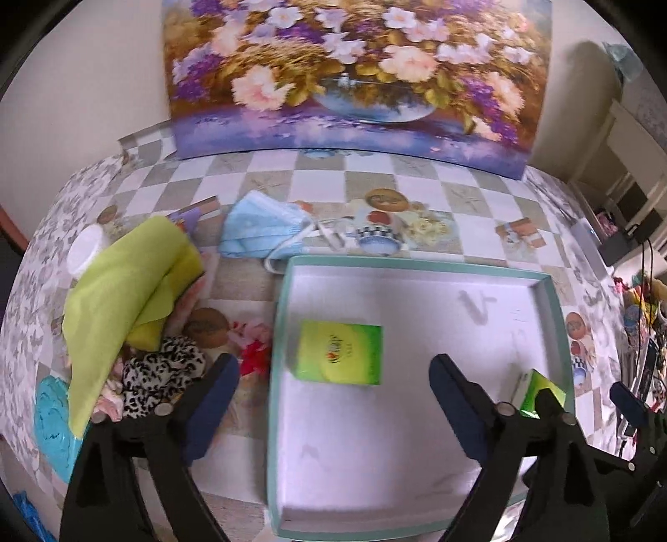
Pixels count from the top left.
The width across the green packet near (x=339, y=352) works out to 6.1 cm.
Relative to the camera, the lime-green cloth near (x=124, y=290) sits at a depth of 13.9 cm.
